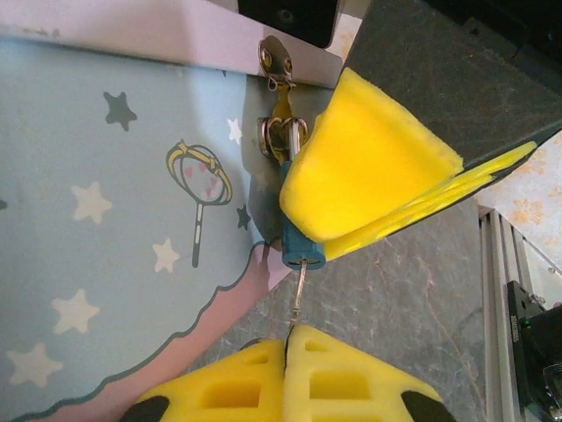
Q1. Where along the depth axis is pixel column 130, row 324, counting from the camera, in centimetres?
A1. Close to 6.4 centimetres.

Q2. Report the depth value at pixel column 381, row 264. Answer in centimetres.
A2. The depth is 36.5 centimetres.

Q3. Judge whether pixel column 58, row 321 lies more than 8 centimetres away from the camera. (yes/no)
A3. No.

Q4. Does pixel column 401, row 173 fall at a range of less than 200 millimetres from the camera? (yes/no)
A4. Yes.

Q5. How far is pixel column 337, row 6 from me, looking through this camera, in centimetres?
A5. Around 14.6 centimetres.

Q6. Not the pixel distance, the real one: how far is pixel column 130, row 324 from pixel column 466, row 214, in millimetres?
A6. Around 613 millimetres, point to point.

